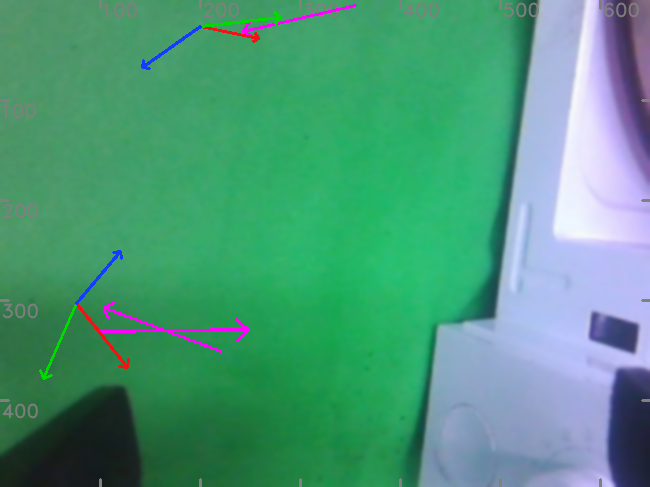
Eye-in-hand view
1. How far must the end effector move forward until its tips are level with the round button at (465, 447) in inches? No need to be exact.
5 inches ahead.
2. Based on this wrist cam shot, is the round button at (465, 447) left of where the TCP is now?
no
